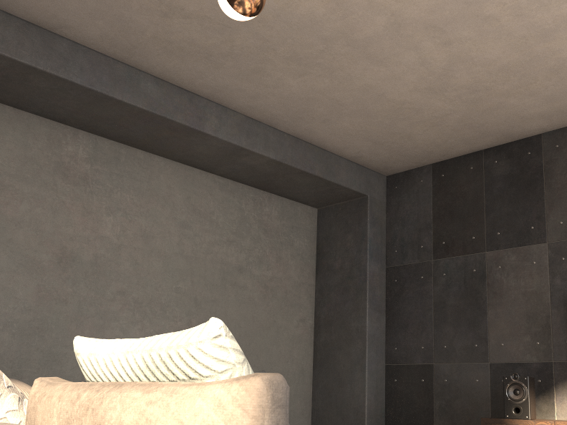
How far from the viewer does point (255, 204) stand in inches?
256

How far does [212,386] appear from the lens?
0.93 meters

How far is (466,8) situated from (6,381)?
349cm

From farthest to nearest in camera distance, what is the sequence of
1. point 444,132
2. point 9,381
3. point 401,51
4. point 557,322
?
point 444,132 → point 557,322 → point 401,51 → point 9,381

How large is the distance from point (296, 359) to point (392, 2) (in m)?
3.82

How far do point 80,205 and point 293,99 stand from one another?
1930 mm

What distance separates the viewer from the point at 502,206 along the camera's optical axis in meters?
5.78

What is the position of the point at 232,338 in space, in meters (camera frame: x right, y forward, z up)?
(-0.08, 1.04, -0.21)

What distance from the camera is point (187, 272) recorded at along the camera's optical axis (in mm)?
5775

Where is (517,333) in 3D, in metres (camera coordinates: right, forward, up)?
(2.04, 5.38, -1.06)

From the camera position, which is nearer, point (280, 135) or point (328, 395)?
point (280, 135)

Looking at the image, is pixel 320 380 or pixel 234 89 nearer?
pixel 234 89

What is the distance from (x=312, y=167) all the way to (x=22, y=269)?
2.73 meters

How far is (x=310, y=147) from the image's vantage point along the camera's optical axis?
613 cm

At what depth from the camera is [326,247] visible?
22.7 feet

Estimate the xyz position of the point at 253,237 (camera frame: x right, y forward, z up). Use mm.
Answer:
(-299, 6414, -260)

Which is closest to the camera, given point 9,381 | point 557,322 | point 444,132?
point 9,381

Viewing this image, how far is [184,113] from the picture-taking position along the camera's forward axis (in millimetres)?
5152

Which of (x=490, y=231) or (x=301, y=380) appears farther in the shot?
(x=301, y=380)

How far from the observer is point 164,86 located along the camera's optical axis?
16.6ft

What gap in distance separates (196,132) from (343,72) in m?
1.30

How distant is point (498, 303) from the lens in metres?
5.57

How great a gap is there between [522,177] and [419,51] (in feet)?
6.21
